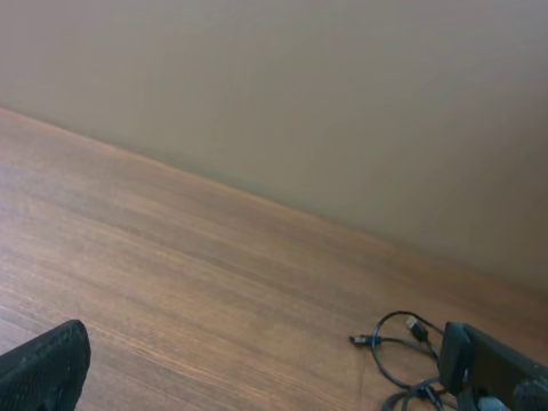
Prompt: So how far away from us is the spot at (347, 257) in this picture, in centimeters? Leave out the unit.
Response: 53.6

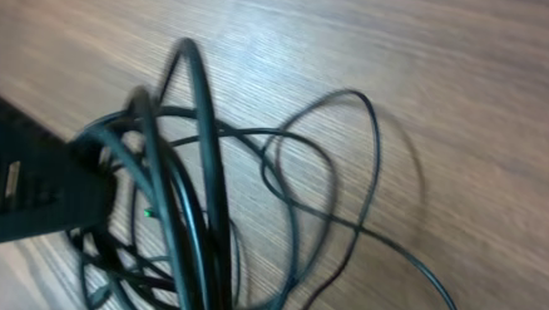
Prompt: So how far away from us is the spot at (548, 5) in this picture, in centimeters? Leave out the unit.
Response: 27.8

